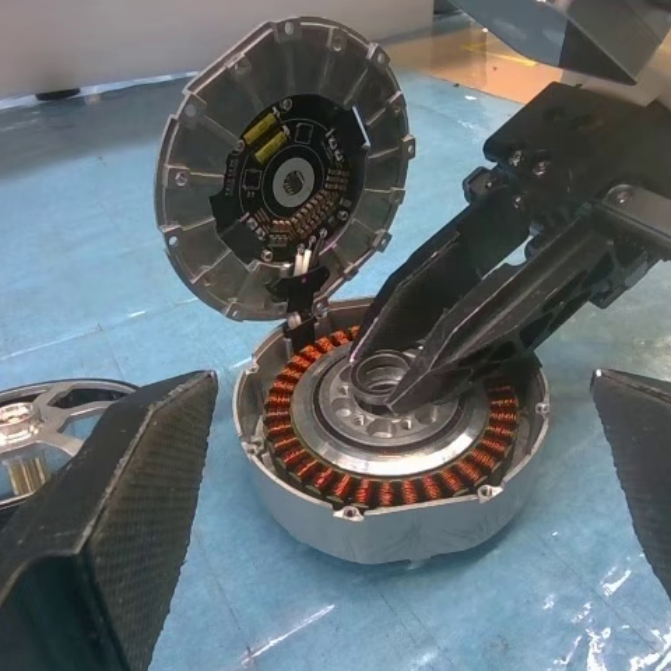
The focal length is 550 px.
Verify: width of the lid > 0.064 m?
yes
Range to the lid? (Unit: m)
0.163 m
